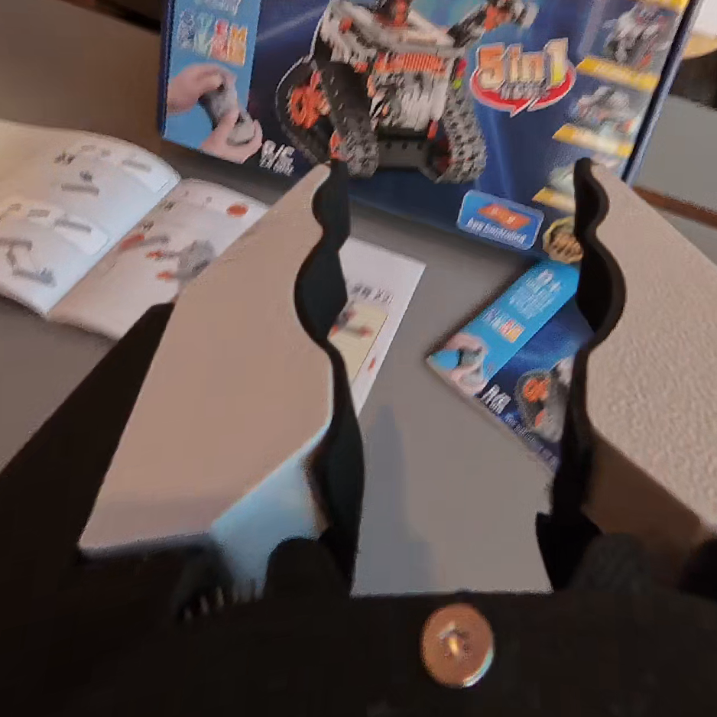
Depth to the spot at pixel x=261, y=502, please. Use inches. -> 2.9 in
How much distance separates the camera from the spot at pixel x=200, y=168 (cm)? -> 45.8 cm
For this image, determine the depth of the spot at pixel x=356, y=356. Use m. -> 0.380 m
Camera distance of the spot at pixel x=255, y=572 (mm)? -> 77 mm
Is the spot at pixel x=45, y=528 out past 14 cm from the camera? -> No
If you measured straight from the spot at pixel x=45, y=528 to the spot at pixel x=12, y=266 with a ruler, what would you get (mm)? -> 355 mm
